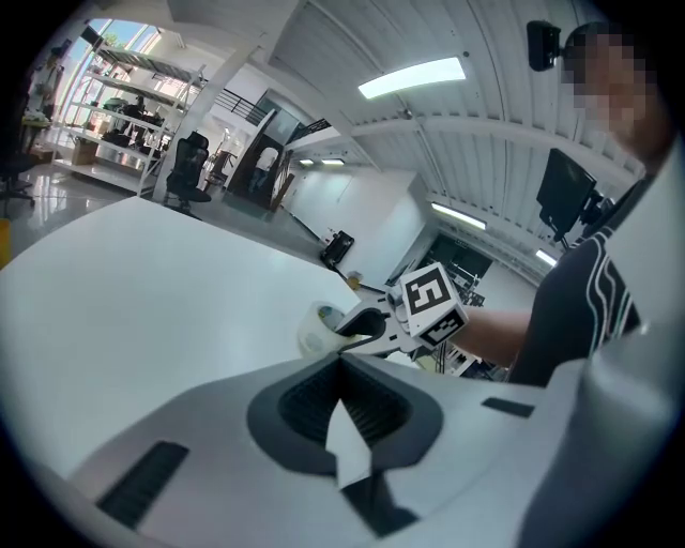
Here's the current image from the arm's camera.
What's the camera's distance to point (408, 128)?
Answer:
1693 millimeters
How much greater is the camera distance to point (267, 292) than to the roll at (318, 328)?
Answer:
91 millimeters
